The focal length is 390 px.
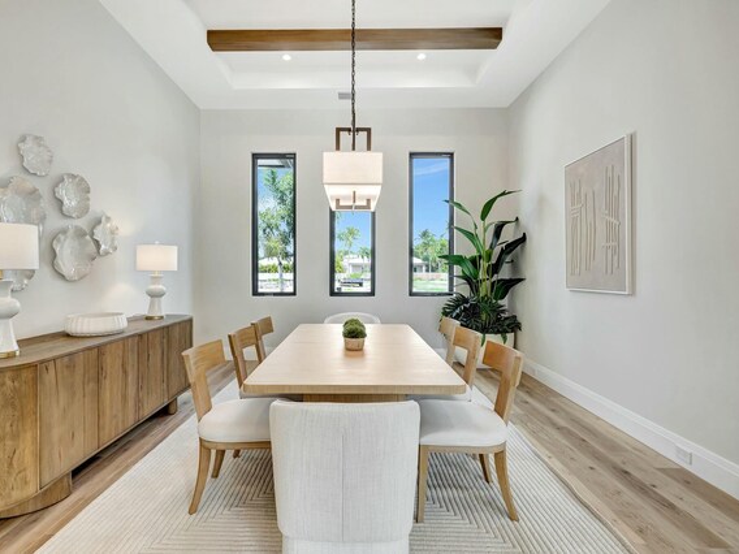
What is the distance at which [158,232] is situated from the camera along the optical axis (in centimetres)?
394

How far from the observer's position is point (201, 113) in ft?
16.4

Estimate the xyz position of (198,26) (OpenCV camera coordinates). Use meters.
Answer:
(-1.57, -2.29, 3.51)

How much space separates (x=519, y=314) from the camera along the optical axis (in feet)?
15.7

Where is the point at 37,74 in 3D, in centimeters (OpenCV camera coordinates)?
(-212, -129, 241)

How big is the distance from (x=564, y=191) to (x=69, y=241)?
13.5ft

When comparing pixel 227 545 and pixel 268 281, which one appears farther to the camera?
pixel 268 281

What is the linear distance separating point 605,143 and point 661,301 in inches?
51.9

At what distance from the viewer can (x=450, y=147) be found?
5.14 meters

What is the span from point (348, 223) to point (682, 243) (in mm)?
3508

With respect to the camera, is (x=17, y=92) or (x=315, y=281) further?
(x=315, y=281)

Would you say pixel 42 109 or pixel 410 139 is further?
pixel 410 139

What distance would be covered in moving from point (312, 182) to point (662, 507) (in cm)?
446

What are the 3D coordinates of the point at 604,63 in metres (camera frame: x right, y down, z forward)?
(1.85, -1.69, 3.20)

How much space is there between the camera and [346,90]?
452cm

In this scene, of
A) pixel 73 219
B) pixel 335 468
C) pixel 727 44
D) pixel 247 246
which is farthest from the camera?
pixel 247 246

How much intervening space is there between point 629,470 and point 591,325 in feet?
4.18

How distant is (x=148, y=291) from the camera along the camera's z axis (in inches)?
127

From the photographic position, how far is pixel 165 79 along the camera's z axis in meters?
4.09

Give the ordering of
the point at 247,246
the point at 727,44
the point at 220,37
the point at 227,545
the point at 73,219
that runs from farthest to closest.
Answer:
the point at 247,246 > the point at 220,37 > the point at 73,219 > the point at 727,44 > the point at 227,545

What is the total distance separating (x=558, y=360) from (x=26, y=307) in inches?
168

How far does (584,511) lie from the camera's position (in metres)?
1.95

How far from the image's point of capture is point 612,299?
310 centimetres
